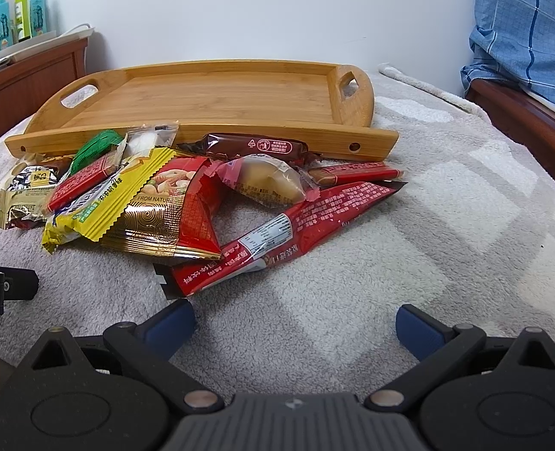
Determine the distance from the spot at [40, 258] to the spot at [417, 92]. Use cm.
54.0

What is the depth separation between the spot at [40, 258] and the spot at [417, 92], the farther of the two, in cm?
28.7

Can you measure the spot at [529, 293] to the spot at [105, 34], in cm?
98.3

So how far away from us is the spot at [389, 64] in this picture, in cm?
60.7

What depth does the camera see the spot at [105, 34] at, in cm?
66.0

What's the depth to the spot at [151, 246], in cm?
14.9

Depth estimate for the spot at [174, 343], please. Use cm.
11.0

